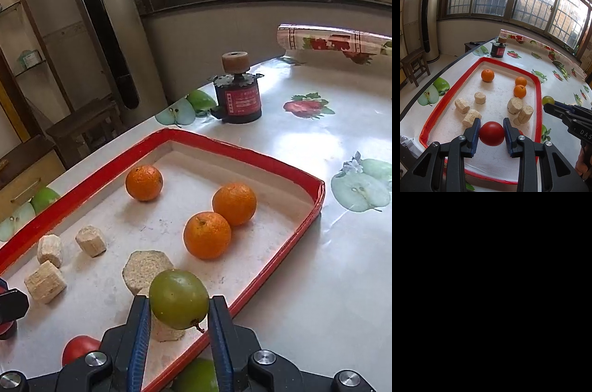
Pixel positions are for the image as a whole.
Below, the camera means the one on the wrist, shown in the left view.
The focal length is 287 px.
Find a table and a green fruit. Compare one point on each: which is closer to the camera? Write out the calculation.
Table: pixel (378, 282), depth ~ 16.4 cm
Green fruit: pixel (179, 298), depth ~ 11.4 cm
Depths: 11.4 < 16.4
Answer: green fruit
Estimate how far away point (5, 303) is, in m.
0.14
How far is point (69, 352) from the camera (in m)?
0.16
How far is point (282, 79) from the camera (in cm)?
42.8
